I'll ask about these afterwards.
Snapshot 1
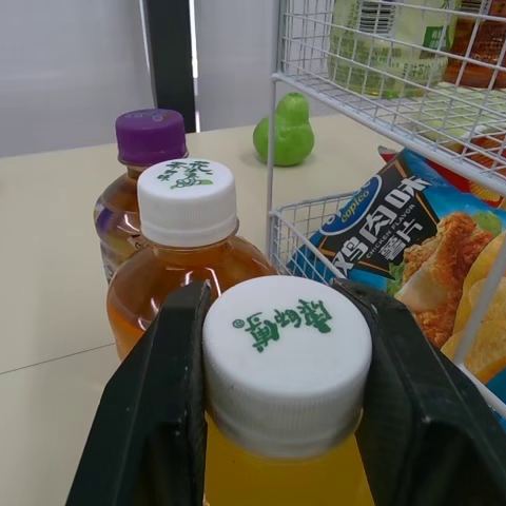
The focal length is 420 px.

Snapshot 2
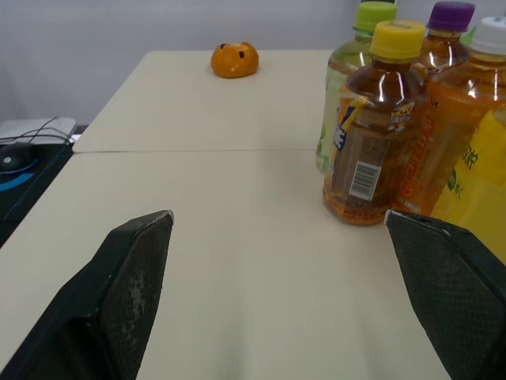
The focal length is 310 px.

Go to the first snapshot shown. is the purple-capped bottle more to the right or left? left
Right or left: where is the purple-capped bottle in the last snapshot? right
